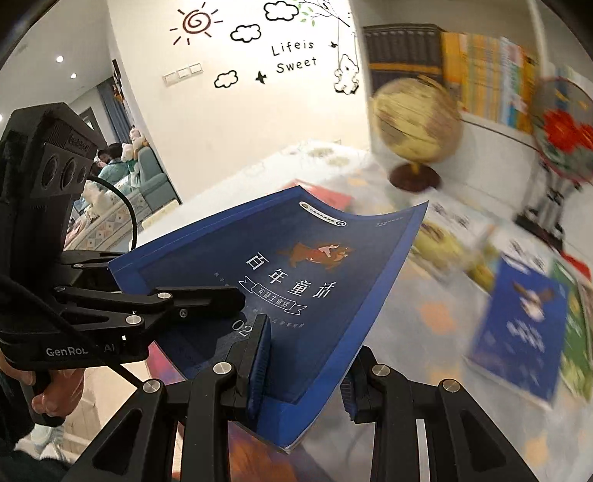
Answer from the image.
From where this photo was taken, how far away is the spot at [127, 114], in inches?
Its depth is about 97.0 inches.
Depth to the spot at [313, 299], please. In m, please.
Approximately 0.136 meters.
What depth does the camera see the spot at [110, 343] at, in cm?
Roughly 5.9 centimeters.
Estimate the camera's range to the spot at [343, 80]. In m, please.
I'd estimate 1.807 meters.
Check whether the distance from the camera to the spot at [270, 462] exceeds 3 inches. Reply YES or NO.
YES
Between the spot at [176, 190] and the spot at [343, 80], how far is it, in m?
1.726 meters or so.
